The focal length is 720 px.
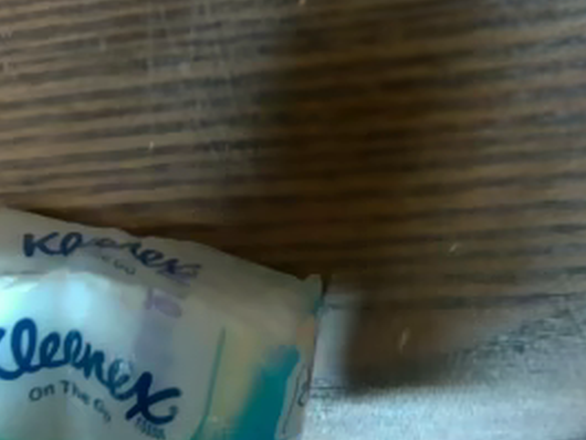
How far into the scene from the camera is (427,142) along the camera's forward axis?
0.098 meters

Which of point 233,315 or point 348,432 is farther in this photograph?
point 348,432

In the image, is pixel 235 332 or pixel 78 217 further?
pixel 78 217

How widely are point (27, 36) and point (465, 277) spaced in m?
0.070

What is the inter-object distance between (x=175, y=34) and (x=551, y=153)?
0.168 ft

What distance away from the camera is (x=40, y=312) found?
3.34 inches

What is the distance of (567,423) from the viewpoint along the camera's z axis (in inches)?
4.28

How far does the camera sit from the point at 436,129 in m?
0.097

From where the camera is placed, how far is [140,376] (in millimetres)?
85

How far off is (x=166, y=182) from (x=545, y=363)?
0.059 metres

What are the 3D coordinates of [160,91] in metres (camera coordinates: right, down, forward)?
(-0.019, -0.018, 0.099)

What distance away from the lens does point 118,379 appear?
8.6 centimetres

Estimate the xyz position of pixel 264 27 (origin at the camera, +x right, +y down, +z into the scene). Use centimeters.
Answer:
(-0.4, -2.5, 9.5)

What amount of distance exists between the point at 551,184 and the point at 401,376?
0.034m

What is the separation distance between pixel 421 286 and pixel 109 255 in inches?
1.73

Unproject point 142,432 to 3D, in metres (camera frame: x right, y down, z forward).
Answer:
(-0.019, 0.026, 0.087)

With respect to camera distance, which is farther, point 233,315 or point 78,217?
point 78,217

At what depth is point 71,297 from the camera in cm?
8.5

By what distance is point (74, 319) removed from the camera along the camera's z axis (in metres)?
0.085

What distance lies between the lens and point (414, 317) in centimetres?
10.6
